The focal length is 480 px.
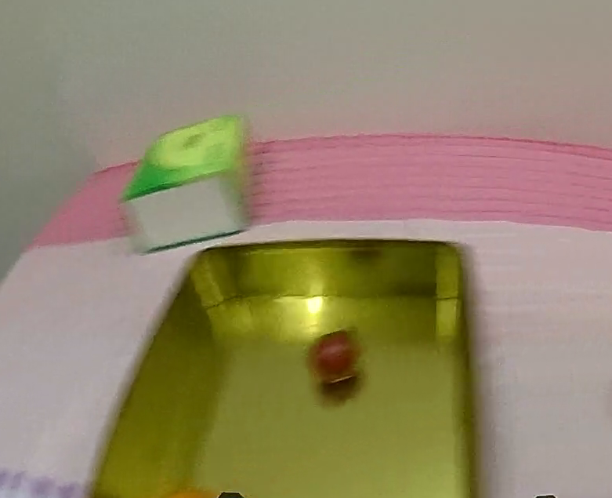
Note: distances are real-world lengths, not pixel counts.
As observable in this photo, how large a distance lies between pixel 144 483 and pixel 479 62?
1.520 feet

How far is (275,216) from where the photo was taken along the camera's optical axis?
0.431 metres

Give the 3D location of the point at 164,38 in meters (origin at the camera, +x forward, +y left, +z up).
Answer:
(0.496, 0.164, 0.244)

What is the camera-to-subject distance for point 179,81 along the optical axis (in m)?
0.527

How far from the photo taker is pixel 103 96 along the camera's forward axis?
21.69 inches

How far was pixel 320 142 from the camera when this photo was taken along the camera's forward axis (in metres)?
0.527

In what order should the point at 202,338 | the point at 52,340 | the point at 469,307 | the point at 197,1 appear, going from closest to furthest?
the point at 469,307
the point at 202,338
the point at 52,340
the point at 197,1

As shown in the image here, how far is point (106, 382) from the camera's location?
31.0cm

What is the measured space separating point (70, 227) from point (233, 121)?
0.218 metres

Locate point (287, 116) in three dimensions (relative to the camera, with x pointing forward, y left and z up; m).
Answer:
(0.530, 0.023, 0.150)

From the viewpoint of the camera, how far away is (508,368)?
0.260m

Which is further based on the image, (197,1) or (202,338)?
(197,1)

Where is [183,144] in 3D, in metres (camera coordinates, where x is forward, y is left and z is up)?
(0.435, 0.114, 0.100)

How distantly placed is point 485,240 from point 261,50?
310mm

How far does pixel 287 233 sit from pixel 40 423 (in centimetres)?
24.5

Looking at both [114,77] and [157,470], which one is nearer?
[157,470]

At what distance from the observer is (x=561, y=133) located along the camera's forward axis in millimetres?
463

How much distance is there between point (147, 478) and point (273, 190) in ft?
0.975

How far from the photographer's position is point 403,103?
1.620ft

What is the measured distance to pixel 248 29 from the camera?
0.478m

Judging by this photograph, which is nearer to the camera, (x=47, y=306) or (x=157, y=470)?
(x=157, y=470)

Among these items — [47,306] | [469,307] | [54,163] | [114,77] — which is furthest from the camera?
[54,163]

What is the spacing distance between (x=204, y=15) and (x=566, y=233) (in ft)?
1.370
